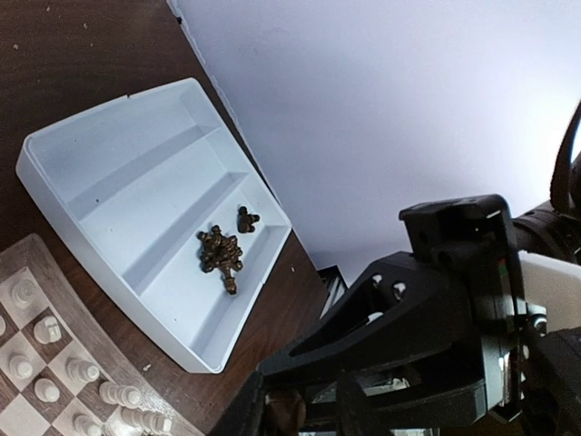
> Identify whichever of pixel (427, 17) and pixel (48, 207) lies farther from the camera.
Pixel (427, 17)
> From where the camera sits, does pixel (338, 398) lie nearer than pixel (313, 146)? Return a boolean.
True
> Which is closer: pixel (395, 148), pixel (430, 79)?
Pixel (430, 79)
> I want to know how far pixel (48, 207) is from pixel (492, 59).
24.3 inches
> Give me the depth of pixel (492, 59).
15.2 inches
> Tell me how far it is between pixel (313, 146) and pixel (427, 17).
12.3 inches
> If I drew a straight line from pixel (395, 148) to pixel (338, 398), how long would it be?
19.5 inches
